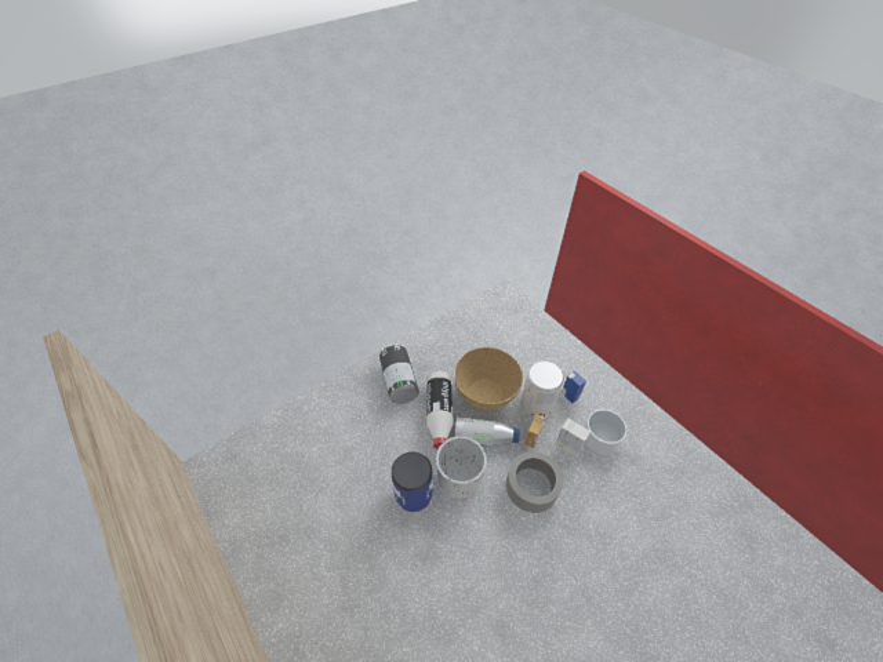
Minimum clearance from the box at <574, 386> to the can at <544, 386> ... 25 millimeters
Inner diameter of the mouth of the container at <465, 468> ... 86 millimeters
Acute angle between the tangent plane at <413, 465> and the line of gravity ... 90 deg
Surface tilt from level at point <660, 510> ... 0 deg
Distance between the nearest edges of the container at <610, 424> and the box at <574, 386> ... 55 millimeters
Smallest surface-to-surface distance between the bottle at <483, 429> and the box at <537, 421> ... 15 millimeters
